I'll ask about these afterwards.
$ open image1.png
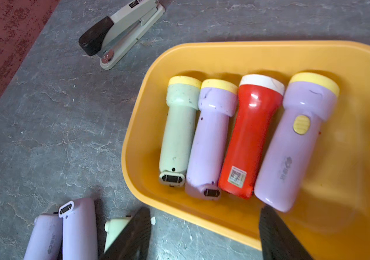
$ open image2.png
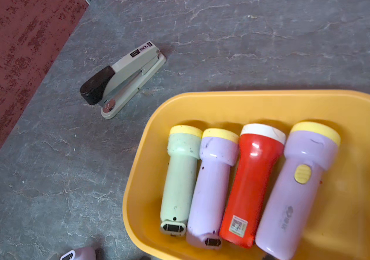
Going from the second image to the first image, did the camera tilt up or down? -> Down
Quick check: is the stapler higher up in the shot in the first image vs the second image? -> Yes
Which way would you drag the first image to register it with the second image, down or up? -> Down
